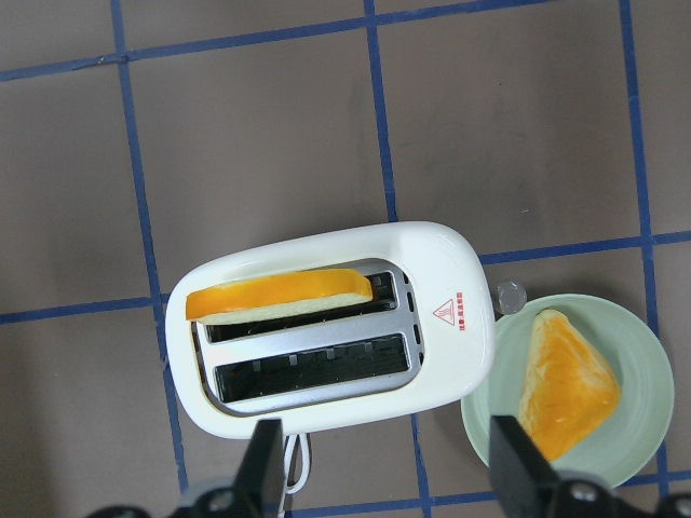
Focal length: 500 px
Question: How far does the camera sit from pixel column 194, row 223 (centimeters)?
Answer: 49.0 cm

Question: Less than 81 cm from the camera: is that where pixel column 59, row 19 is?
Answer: yep

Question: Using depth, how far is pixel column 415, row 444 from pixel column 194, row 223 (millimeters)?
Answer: 309 mm

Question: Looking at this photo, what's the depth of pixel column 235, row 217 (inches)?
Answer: 19.2 in

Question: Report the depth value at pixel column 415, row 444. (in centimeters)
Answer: 50.3 cm

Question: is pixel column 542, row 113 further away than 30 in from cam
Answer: nope

